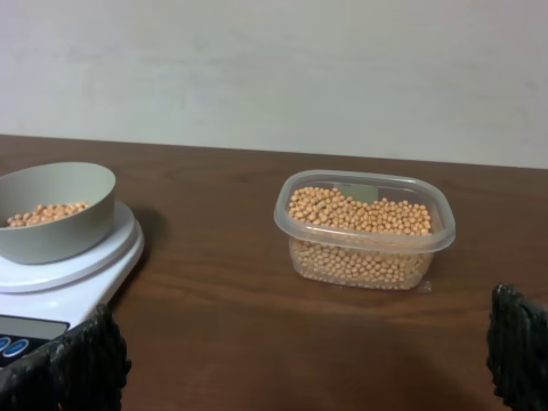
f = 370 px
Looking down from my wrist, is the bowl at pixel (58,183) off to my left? Yes
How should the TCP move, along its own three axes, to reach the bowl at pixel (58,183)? 9.7 inches left, 2.6 inches down and 11.0 inches forward
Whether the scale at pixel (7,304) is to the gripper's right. No
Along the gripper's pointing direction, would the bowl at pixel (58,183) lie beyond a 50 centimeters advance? No
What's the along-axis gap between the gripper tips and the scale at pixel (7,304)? 6.4 inches
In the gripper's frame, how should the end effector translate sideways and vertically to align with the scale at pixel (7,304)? 9.2 inches left and 5.0 inches down
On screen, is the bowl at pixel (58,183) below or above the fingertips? Above
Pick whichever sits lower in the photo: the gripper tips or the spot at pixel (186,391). The spot at pixel (186,391)
